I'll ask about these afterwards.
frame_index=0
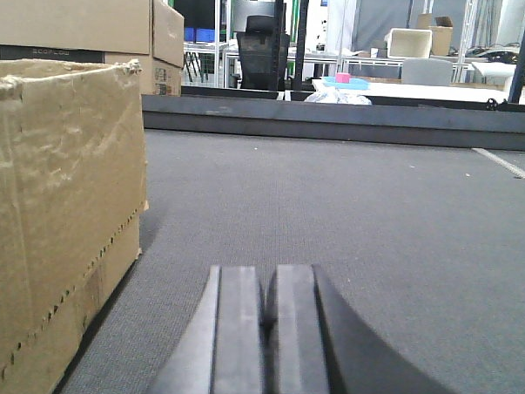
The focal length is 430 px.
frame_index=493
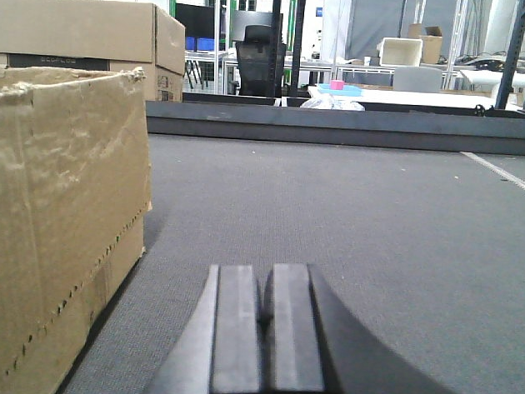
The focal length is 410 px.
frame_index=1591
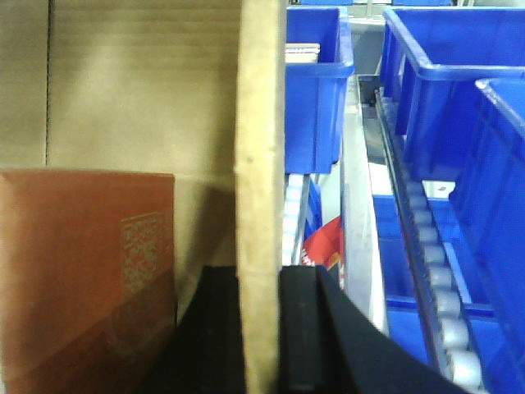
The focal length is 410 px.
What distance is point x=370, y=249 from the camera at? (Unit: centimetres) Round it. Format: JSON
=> {"result_cm": 50}
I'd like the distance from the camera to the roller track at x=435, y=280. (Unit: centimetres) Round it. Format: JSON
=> {"result_cm": 44}
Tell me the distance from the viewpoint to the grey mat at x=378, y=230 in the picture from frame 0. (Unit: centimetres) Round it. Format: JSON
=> {"result_cm": 54}
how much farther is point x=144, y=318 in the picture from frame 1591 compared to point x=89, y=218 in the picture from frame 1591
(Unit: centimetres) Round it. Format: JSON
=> {"result_cm": 6}
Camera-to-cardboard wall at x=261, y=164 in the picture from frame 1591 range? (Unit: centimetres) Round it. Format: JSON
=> {"result_cm": 8}
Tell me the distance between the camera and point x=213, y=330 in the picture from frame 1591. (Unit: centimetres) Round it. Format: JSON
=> {"result_cm": 9}
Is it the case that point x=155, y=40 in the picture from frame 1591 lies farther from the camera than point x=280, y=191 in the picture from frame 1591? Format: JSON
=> {"result": true}
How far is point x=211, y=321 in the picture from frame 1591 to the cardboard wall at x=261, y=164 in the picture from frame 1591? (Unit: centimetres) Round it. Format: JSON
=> {"result_cm": 4}
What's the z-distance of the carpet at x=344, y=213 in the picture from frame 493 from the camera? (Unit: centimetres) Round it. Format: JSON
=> {"result_cm": 60}
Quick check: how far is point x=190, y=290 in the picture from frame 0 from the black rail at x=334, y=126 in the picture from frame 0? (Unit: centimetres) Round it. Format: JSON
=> {"result_cm": 75}
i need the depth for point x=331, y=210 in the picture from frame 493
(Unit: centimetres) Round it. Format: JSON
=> {"result_cm": 61}
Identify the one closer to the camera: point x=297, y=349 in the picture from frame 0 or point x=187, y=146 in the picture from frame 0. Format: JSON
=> {"result": "point x=297, y=349 in the picture from frame 0"}
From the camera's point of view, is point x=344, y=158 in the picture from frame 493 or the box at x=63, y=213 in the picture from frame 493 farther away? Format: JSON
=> {"result": "point x=344, y=158 in the picture from frame 493"}
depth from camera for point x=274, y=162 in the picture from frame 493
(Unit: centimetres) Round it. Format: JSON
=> {"result_cm": 82}
